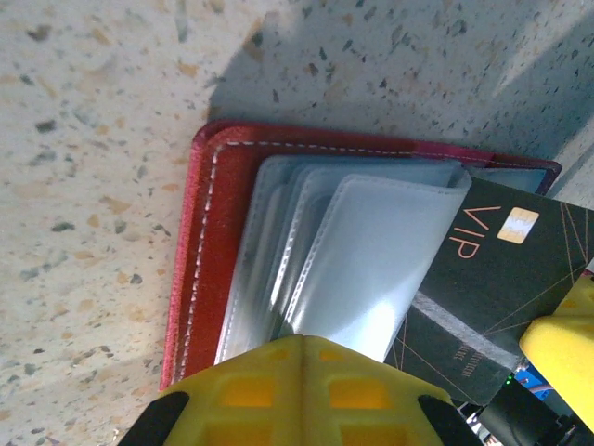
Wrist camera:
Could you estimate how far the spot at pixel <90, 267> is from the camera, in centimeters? Roughly 6.1 centimeters from the viewpoint.
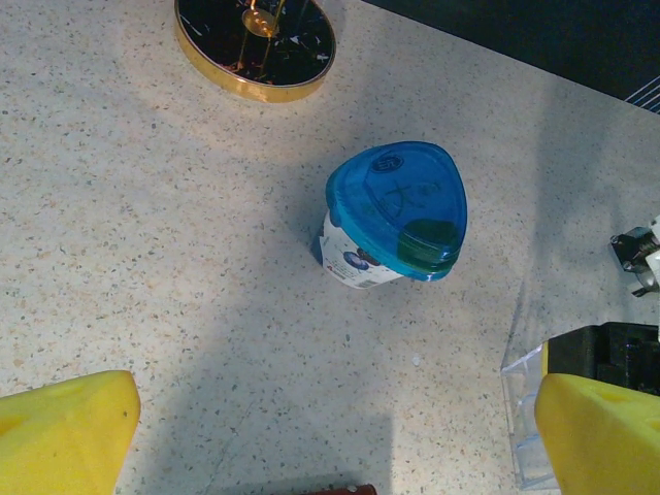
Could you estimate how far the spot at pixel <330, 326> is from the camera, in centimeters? Roughly 32.0 centimeters from the viewpoint.
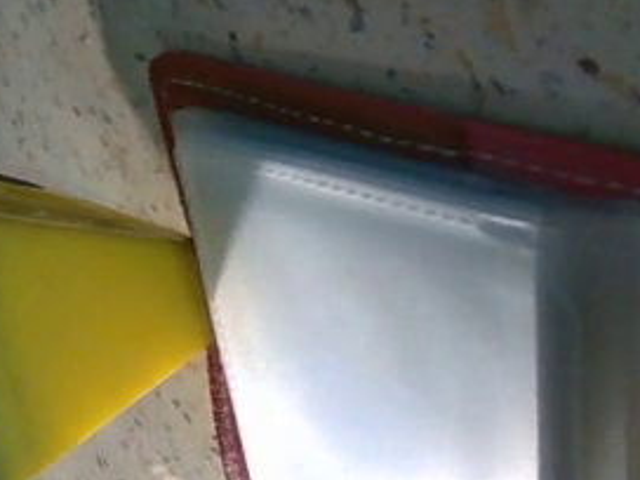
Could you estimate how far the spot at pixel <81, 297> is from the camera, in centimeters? Roughly 12.0 centimeters from the viewpoint.
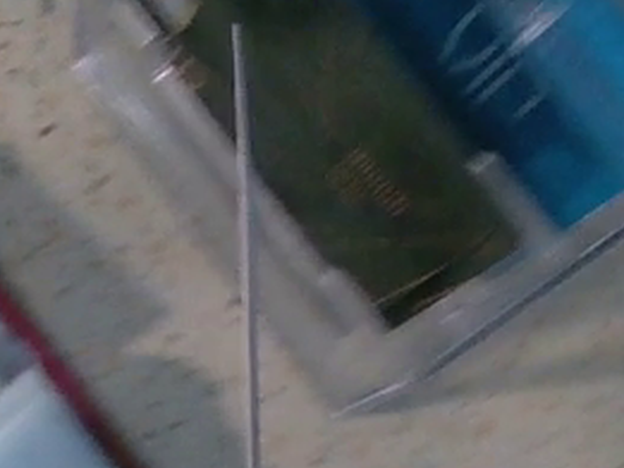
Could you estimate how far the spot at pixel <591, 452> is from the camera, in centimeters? Roughly 20.8 centimeters from the viewpoint.
